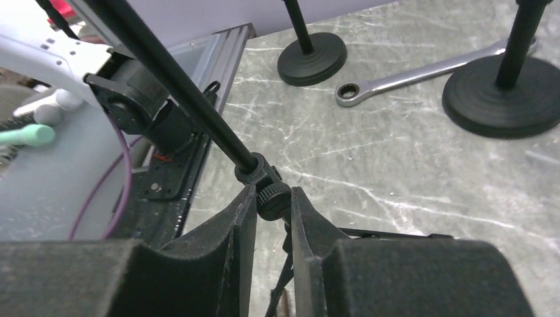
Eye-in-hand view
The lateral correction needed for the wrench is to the right.
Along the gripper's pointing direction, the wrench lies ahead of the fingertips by 232 mm.
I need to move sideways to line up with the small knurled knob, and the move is 1 mm to the right.
